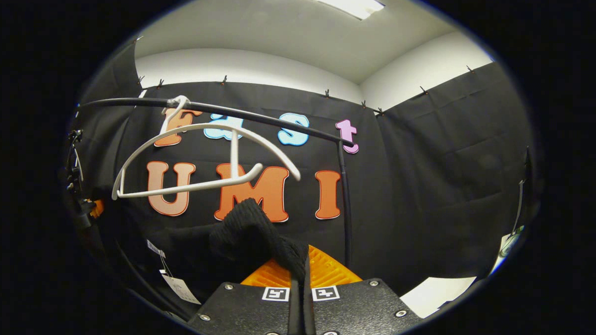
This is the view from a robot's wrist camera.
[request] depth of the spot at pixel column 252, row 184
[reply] 0.784 m
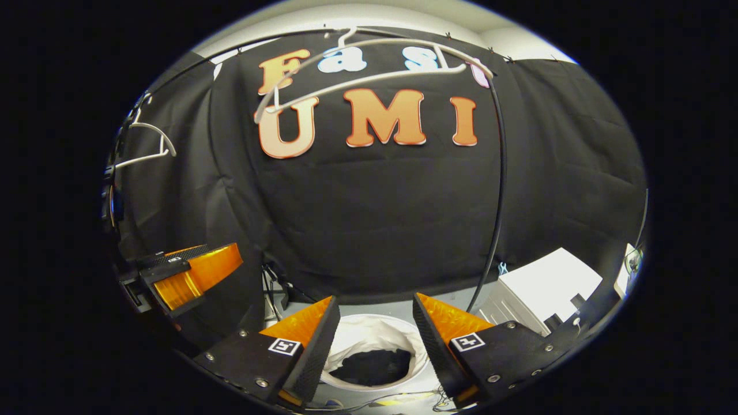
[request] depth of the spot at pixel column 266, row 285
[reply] 0.830 m
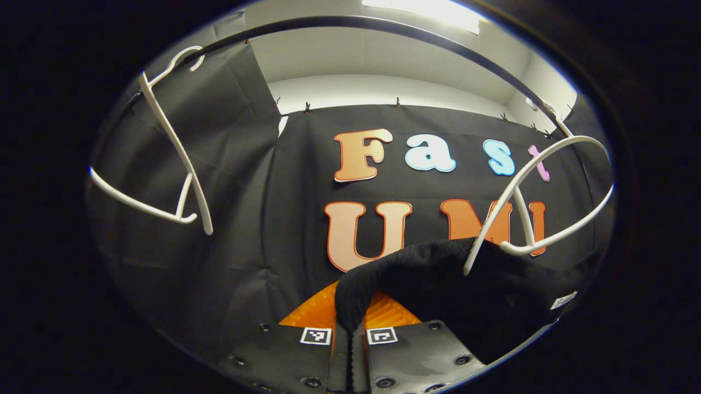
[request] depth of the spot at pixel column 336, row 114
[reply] 0.926 m
